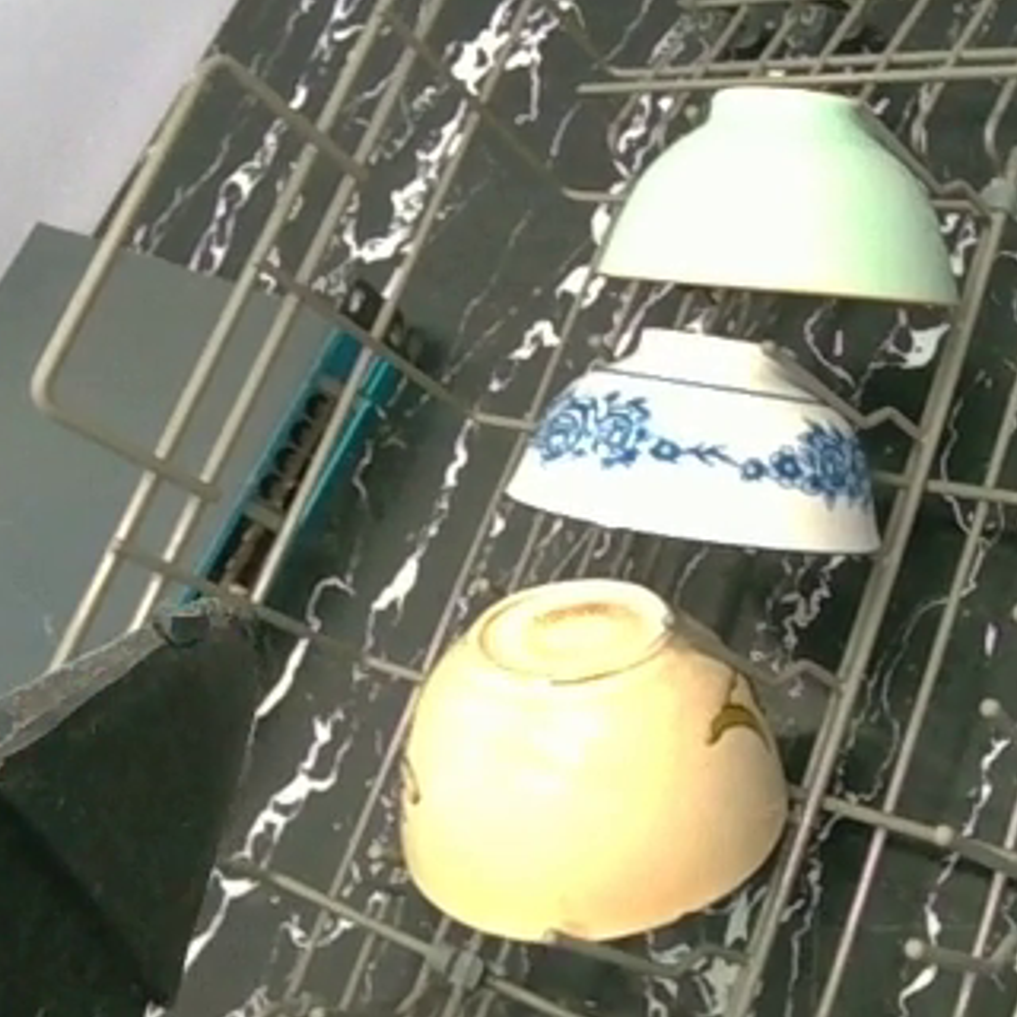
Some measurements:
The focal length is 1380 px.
What would the blue-patterned white bowl at (684, 449) measure tip to tip? Answer in m. Number only.
0.097

To pick up the tan bowl at (592, 773), how wide is it across? Answer in m. Number only.
0.104

Camera-to-blue-patterned white bowl at (684, 449) range? Answer in m. Number only.
0.385

